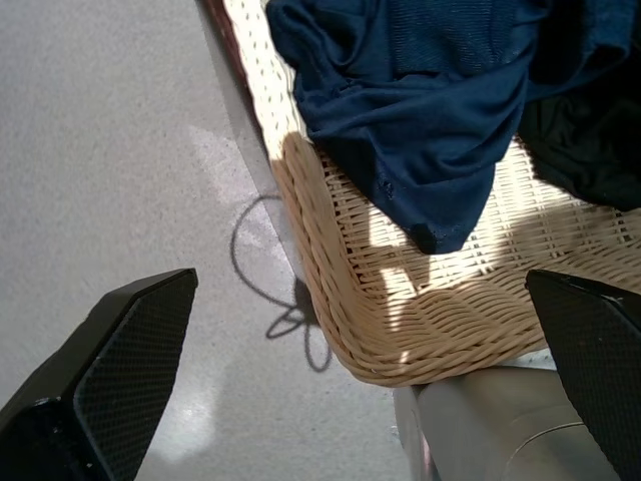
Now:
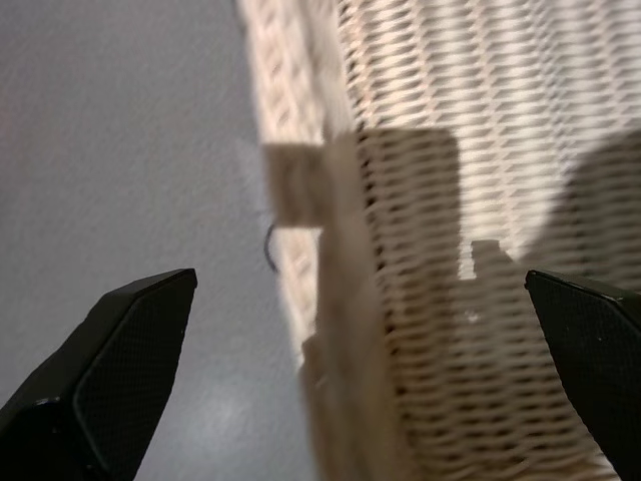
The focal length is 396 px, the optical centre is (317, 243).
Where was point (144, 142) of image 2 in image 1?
[100, 137]
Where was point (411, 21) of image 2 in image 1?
hidden
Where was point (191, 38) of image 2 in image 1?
[134, 36]
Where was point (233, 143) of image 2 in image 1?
[187, 130]
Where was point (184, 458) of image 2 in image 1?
[177, 419]
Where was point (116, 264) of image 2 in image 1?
[87, 253]
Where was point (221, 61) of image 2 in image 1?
[166, 56]
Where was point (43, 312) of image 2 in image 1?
[18, 309]
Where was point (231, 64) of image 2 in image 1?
[176, 58]
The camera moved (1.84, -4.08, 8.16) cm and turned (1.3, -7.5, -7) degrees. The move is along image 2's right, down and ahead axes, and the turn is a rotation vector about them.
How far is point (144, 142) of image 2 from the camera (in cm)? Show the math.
Match in image 1: (100, 137)
Lens distortion: small
Corrected for the turn = (100, 137) rotated by (-1.3, 7.5, 7) degrees = (177, 131)
Shift in x = 177 − 144 = 33 px
Pixels from centre = 177 − 317 = -140 px
Depth = (focal length × move right − pixels from centre × move ahead) / shift = (396 × 1.84 − (-140) × 8.16) / 33 = (728.64 − (-1142.4)) / 33 = 1871.04 / 33 = 56.7 cm
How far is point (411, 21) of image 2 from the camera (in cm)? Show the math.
Match in image 1: hidden, so can't triangulate
Depth ≈ 15.7 cm
